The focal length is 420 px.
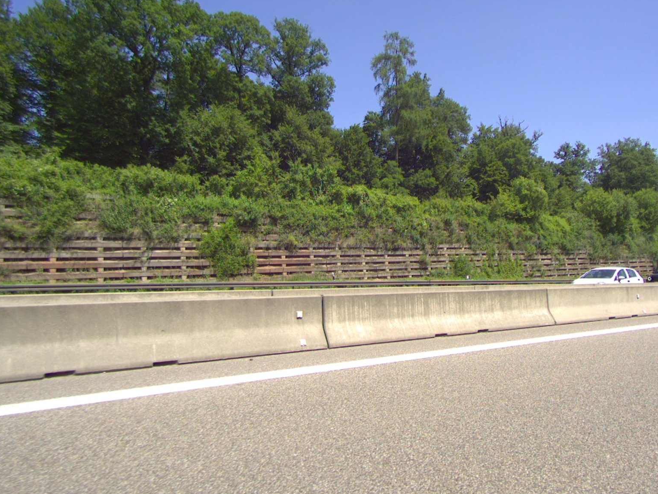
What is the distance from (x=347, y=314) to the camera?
7.14 m

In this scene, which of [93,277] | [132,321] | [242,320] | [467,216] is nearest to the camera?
[132,321]

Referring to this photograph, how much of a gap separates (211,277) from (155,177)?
24.1 ft

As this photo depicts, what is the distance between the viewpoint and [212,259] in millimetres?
28719

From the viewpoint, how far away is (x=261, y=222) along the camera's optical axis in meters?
31.7

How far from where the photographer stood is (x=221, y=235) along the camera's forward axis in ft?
96.4

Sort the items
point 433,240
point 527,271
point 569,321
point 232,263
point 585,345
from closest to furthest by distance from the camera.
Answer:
point 585,345
point 569,321
point 232,263
point 433,240
point 527,271

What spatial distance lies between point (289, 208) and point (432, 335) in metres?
25.8

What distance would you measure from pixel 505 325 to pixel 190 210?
79.5 ft

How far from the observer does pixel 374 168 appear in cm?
6371

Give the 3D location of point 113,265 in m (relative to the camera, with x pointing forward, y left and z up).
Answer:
(25.93, 13.18, -1.08)

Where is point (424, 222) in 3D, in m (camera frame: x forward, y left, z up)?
(39.57, -8.99, 2.19)

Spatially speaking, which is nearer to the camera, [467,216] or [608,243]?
[467,216]

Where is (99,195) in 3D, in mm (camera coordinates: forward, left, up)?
(26298, 14198, 3041)

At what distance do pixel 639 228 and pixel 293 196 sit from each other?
182 ft

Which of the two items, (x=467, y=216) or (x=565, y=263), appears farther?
(x=565, y=263)

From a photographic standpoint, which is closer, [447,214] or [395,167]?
[447,214]

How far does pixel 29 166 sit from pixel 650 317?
29.6m

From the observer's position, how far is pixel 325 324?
683 centimetres

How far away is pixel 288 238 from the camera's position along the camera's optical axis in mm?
31849

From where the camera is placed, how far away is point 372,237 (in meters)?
35.8

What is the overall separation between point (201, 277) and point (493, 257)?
30433 mm

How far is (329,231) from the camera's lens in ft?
111
